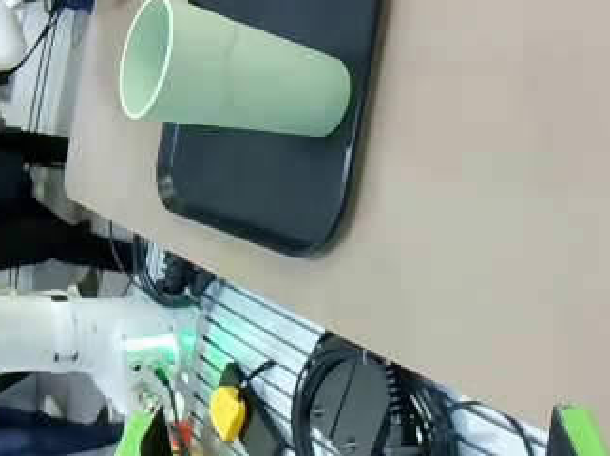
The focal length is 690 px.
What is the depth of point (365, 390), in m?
0.684
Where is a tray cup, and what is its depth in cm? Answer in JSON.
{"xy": [194, 65], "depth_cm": 43.0}
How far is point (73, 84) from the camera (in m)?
4.107
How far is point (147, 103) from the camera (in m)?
0.474
